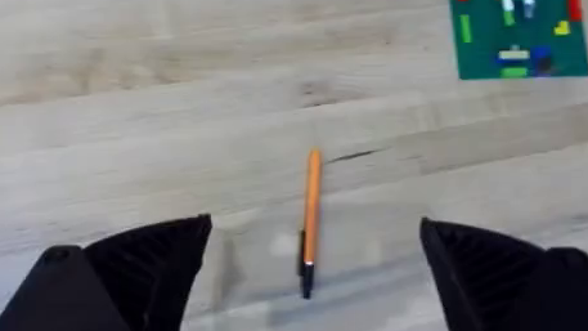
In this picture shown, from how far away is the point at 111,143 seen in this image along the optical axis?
0.453 m

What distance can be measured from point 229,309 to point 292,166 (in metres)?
0.150

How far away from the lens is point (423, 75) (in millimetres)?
508

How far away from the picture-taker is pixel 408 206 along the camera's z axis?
1.573 feet

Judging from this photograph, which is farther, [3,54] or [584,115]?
[584,115]

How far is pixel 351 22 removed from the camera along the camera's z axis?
0.508 m

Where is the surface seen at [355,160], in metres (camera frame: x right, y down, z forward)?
(0.063, -0.005, 0.481)

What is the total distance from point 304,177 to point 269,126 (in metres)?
0.061

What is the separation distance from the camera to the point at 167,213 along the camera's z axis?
44.7 centimetres

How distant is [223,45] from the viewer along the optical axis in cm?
48.6

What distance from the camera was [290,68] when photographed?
0.490 m

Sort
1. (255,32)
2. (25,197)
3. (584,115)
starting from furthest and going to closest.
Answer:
(584,115) → (255,32) → (25,197)

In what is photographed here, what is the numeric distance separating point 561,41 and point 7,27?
58.3 centimetres

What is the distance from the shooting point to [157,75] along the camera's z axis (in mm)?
471

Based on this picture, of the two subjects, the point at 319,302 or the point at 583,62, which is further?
the point at 583,62

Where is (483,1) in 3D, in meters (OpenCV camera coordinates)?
(0.211, -0.182, 0.526)

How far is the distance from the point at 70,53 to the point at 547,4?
0.517 meters

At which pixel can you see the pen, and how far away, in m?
(310, 222), 0.454 m
